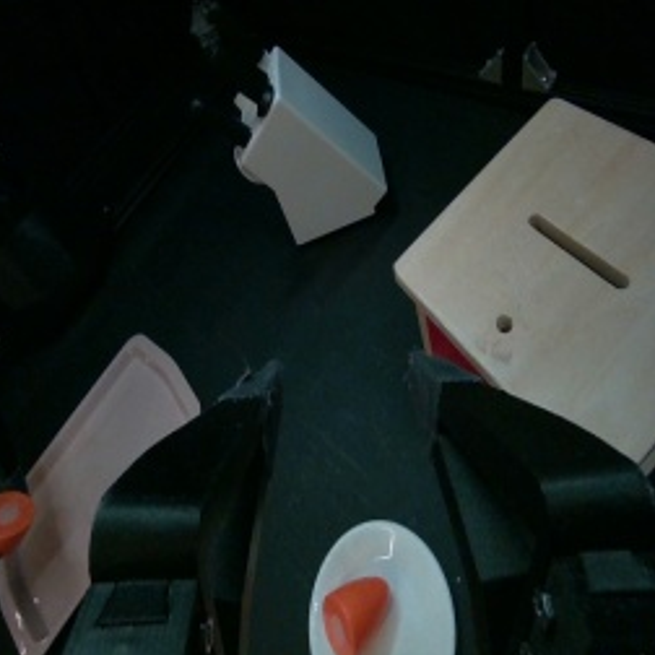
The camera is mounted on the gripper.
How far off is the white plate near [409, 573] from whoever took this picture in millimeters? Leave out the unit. 280
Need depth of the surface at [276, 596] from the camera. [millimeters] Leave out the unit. 310
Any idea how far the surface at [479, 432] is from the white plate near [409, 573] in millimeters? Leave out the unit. 216
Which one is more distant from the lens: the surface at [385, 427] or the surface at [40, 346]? surface at [40, 346]
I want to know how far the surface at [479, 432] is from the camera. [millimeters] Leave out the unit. 94
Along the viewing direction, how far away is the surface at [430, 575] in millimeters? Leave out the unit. 272
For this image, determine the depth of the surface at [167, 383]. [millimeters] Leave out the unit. 449
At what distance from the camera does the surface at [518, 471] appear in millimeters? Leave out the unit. 78
